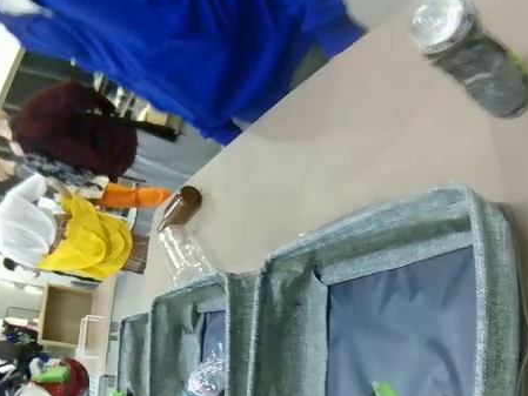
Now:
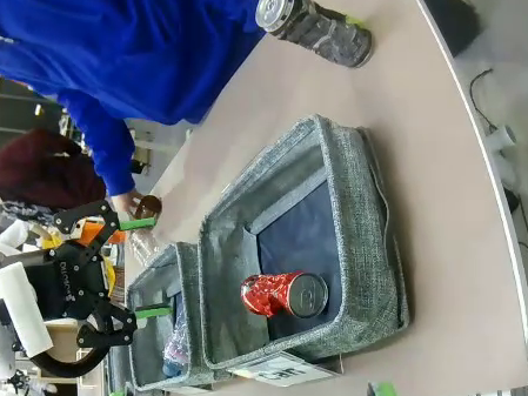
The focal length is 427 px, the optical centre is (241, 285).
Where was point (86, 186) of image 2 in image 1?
[116, 148]
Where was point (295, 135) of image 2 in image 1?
[427, 201]
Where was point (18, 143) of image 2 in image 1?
[48, 94]
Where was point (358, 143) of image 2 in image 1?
[511, 241]
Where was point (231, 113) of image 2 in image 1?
[308, 118]
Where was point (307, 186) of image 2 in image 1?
[413, 252]
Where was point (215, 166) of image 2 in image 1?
[279, 177]
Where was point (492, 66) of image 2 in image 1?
out of view
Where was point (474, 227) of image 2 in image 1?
out of view
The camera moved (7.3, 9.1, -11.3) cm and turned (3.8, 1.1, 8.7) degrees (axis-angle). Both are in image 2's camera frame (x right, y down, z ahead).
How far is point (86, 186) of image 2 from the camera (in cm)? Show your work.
In image 1: (116, 148)
Lens distortion: too large to triangulate
Depth ≈ 238.4 cm
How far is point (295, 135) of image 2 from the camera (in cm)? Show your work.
In image 1: (427, 201)
Lens distortion: too large to triangulate
Depth ≈ 42.6 cm
